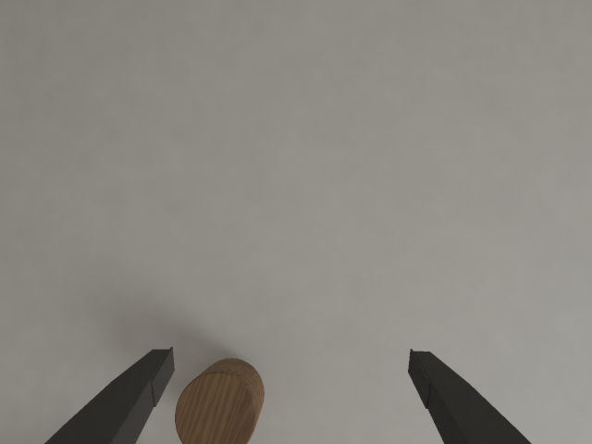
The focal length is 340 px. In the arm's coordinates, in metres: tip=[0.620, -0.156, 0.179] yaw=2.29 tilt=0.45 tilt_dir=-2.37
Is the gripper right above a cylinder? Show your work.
Cylinder: pixel (220, 404)
Where the gripper would land: (296, 325)
Offset right in the picture ≈ -0.043 m
Offset up in the picture ≈ -0.042 m
Picture right, in the arm's axes = (cos(yaw), sin(yaw)) = (cos(2.29), sin(2.29)) = (-0.659, 0.752)
Picture up, in the arm's axes = (-sin(yaw), cos(yaw)) = (-0.752, -0.659)
Move = offset right × picture right + offset up × picture up = -0.043 × (-0.659, 0.752) + (-0.042) × (-0.752, -0.659) = (0.060, -0.005) m
Goal = tip + move = (0.620, -0.156) + (0.060, -0.005) = (0.680, -0.161) m
Distance to move = √(0.060² + (-0.005)²) = 0.060 m
Lined up (within 0.02 m)? 0.060 ≥ 0.02, so no
